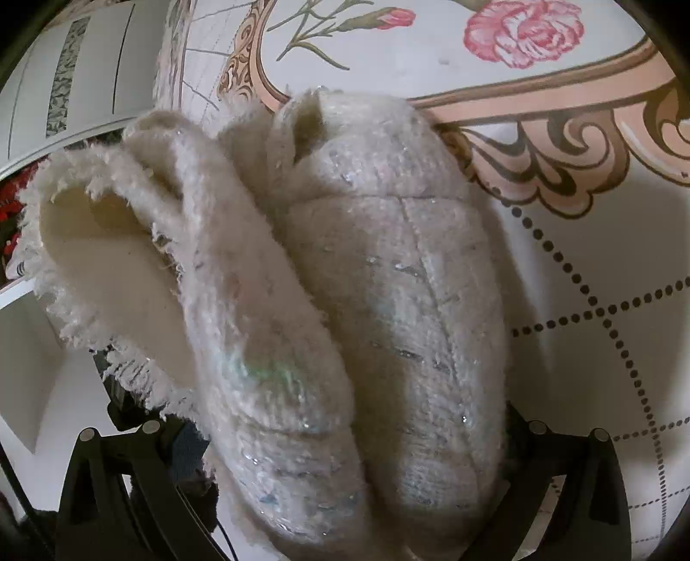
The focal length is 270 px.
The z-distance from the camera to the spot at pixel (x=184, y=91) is 22.9cm.
